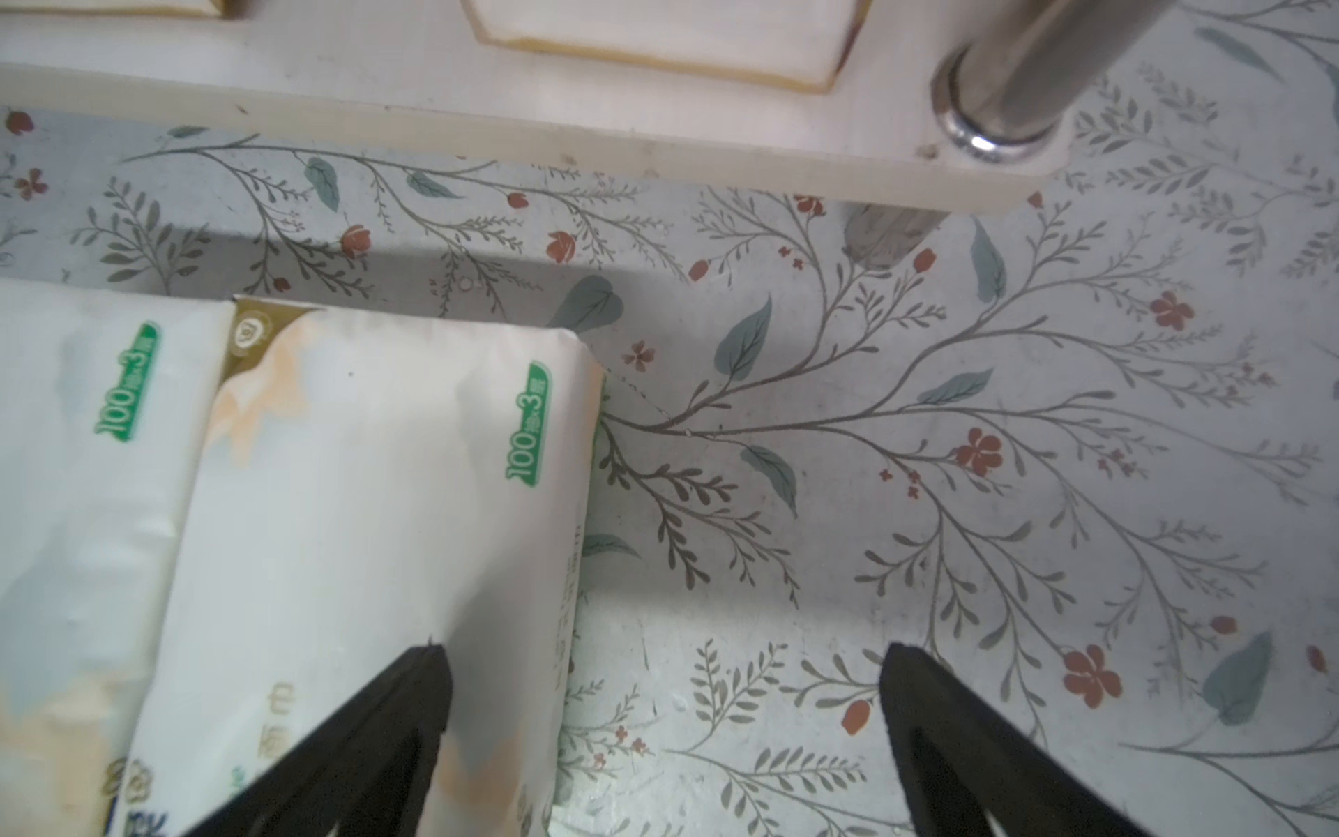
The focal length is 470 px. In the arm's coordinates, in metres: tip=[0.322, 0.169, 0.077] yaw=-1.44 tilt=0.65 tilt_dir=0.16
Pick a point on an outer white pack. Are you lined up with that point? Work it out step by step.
Outer white pack: pixel (114, 361)
Where the gripper would land if it went straight down: (669, 608)
Gap right in the image ~ -0.138 m
Gap up in the image ~ 0.064 m
Image right, in the arm's axes = (cos(yaw), sin(yaw)) = (cos(-1.44), sin(-1.44)) = (0.130, -0.991)
Image up, in the arm's axes = (-sin(yaw), cos(yaw)) = (0.991, 0.130)
Move = gap right * image right + gap up * image up = -0.138 * (0.130, -0.991) + 0.064 * (0.991, 0.130) = (0.045, 0.145) m
Goal = tip + move = (0.322, 0.169) + (0.045, 0.145) = (0.367, 0.314) m
Length of the move = sqrt(0.045**2 + 0.145**2) = 0.152 m
Lined up (within 0.02 m)? 0.152 >= 0.02, so no
